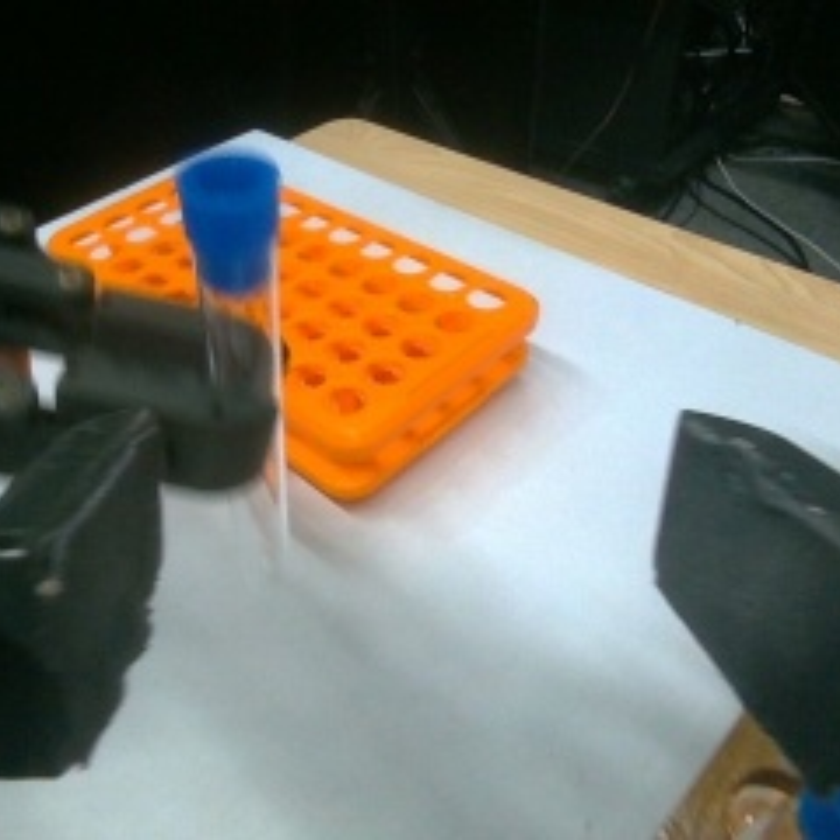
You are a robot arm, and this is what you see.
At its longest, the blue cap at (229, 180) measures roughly 0.9 in.
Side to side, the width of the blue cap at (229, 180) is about 0.6 in.
